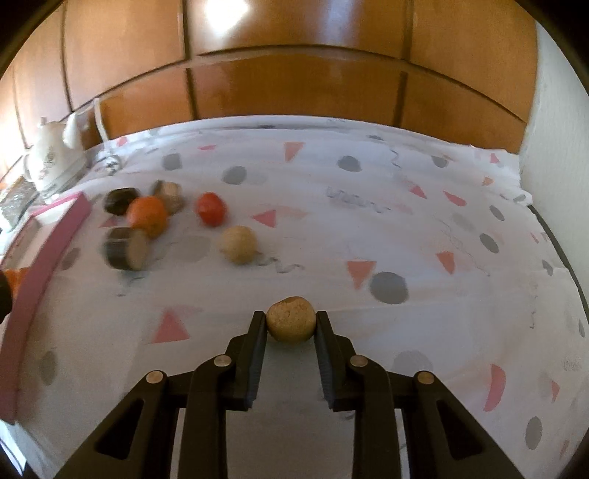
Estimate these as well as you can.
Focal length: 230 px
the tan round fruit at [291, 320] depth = 10.7 cm
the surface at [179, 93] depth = 31.2 cm
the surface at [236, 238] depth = 15.7 cm
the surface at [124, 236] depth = 13.7 cm
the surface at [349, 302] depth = 14.2 cm
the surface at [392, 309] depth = 13.7 cm
